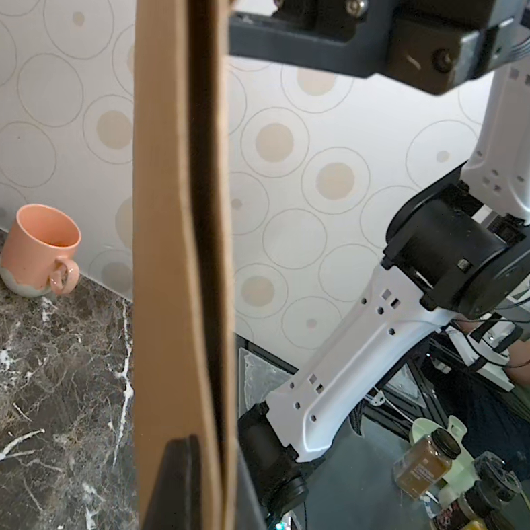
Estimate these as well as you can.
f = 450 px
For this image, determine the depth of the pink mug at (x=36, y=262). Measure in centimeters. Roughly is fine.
59

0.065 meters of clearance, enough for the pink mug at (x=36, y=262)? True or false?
False.

